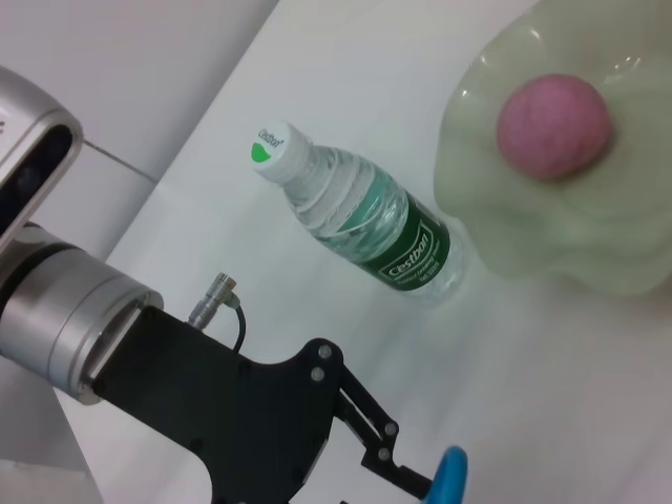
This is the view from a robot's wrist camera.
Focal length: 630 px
**Question:** What would you say the width of the bottle is?
(a) 5.8 cm
(b) 8.9 cm
**Answer:** (a) 5.8 cm

